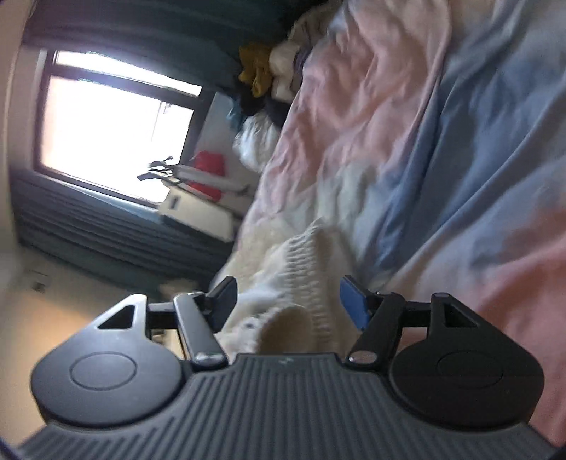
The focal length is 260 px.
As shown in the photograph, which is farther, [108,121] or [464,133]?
[108,121]

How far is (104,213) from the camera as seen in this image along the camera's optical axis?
1664 mm

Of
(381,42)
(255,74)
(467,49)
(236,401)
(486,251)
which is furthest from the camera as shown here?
(255,74)

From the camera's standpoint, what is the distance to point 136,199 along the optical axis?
1.841 meters

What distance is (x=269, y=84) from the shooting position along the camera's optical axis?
0.953 meters

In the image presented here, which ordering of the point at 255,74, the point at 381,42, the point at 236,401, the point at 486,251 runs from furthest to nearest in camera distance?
1. the point at 255,74
2. the point at 381,42
3. the point at 486,251
4. the point at 236,401

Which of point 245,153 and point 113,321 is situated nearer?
point 113,321

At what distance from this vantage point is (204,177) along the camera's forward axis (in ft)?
4.579

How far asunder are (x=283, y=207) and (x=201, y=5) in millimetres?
1284

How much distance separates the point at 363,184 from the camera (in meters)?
0.305

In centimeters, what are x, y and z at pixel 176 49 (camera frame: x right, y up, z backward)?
(-58.0, 90.4, -105.3)

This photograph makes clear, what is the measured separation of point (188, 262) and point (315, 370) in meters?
2.045

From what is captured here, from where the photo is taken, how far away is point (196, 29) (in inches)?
40.29

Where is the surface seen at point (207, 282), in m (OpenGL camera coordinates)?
(-0.652, -0.472, -2.011)

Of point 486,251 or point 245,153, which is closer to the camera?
point 486,251

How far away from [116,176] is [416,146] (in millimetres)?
2125

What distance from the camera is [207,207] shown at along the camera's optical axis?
124.8 cm

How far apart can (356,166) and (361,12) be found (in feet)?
0.927

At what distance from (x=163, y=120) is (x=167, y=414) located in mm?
1899

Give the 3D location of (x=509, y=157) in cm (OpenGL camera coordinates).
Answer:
(16.4, 4.9, -13.9)

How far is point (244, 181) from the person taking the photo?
157.2 cm

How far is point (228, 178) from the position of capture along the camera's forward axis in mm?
1611

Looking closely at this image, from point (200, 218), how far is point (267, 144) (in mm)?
445
